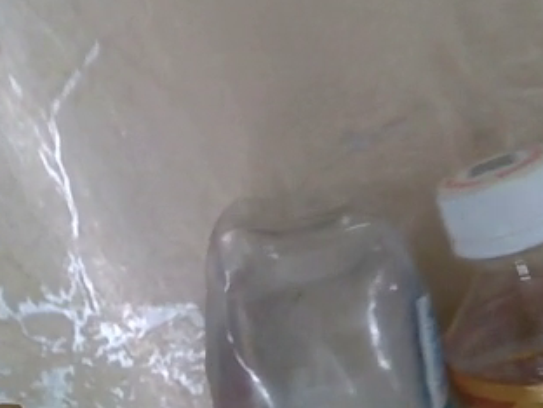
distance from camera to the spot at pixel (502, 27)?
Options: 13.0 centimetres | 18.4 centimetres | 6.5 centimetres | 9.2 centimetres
18.4 centimetres
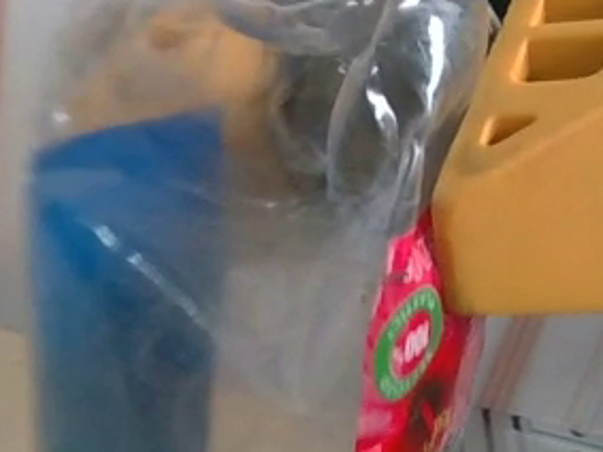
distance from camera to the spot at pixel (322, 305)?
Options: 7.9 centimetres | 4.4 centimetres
7.9 centimetres
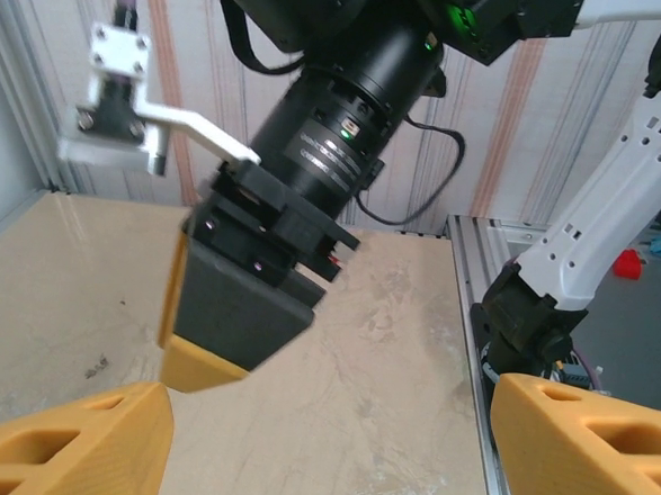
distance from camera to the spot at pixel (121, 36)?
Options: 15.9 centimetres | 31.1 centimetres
15.9 centimetres
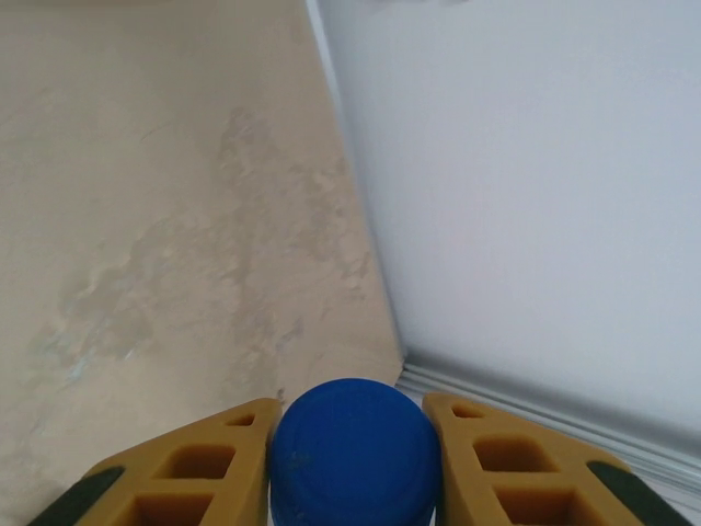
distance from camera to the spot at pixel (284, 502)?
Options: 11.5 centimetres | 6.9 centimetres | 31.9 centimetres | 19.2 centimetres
6.9 centimetres
